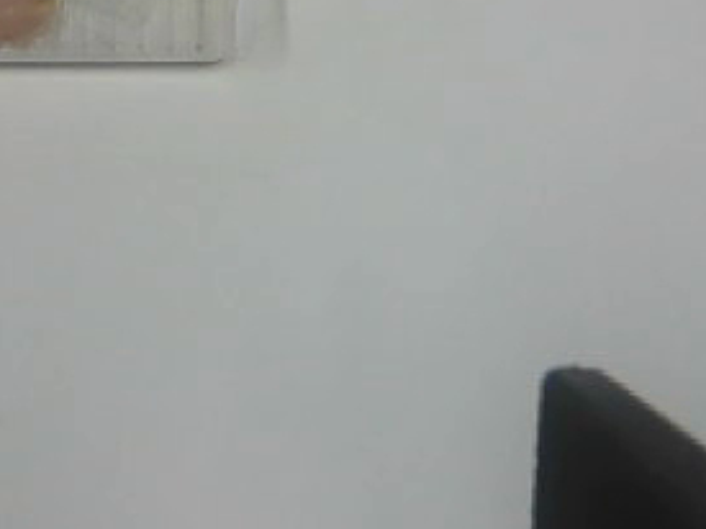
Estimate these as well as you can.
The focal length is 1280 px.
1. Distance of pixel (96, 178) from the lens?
About 43 centimetres from the camera.
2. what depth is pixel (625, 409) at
It's roughly 11 centimetres from the lens.
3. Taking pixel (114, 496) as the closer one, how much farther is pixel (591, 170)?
Depth difference is 8 centimetres.
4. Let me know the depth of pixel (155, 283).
Roughly 41 centimetres.
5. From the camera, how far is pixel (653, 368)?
40 centimetres, roughly.
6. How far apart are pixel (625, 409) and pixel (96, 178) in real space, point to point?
It's about 34 centimetres.
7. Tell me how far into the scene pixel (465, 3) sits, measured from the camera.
Roughly 49 centimetres.
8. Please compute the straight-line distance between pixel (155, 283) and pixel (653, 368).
Close to 15 centimetres.
